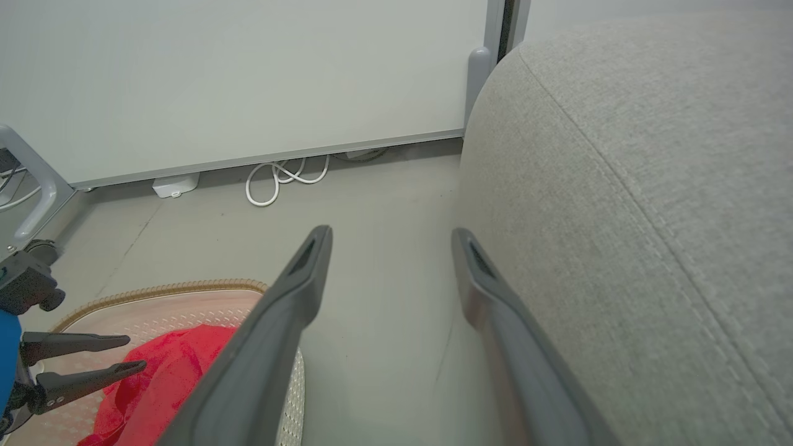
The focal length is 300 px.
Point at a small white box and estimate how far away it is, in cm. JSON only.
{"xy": [175, 185], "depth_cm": 71.5}
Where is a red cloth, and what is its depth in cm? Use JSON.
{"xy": [161, 371], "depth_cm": 32.9}
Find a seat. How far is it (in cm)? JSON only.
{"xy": [619, 185], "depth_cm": 14.9}
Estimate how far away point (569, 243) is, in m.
0.162
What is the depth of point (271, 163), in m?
0.754
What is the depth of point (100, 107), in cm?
55.6
